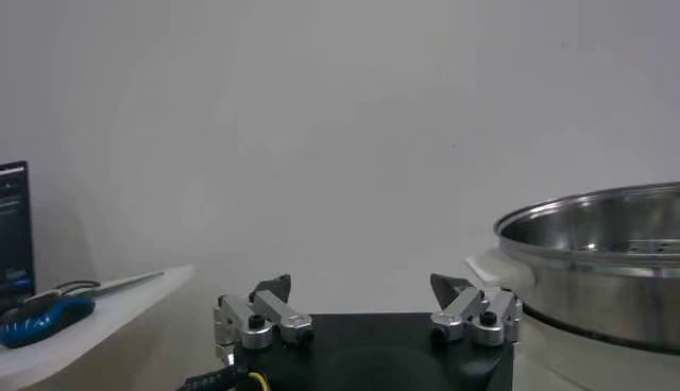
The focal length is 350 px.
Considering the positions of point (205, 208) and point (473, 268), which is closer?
point (473, 268)

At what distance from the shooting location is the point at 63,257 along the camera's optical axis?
695 millimetres

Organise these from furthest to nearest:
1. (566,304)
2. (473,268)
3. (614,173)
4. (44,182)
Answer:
(44,182), (614,173), (473,268), (566,304)

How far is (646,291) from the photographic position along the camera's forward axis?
0.247m

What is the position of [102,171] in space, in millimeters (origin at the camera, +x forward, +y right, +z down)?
(682, -466, -58)

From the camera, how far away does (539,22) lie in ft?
2.074

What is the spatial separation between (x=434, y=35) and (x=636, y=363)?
1.886 feet

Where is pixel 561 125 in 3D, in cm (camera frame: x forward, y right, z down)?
(64.2, 40.9, -13.9)

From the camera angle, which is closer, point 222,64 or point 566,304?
point 566,304

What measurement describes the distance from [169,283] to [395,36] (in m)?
0.576

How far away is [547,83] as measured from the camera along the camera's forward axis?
63.8cm

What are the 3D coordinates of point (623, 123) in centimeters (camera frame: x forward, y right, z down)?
(62.8, 51.2, -14.0)

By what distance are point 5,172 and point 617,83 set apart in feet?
3.682

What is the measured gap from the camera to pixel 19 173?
25.16 inches

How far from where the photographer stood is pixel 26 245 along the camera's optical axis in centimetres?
63.2

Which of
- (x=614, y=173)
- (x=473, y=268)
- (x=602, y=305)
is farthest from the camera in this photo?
(x=614, y=173)

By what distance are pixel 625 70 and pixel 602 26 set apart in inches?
3.53

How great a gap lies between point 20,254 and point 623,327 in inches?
34.25

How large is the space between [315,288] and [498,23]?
60.3 centimetres

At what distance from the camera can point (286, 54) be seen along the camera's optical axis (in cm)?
65.4

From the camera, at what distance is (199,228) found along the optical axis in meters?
0.685

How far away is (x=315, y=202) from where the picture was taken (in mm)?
674

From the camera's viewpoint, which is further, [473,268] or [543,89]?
[543,89]
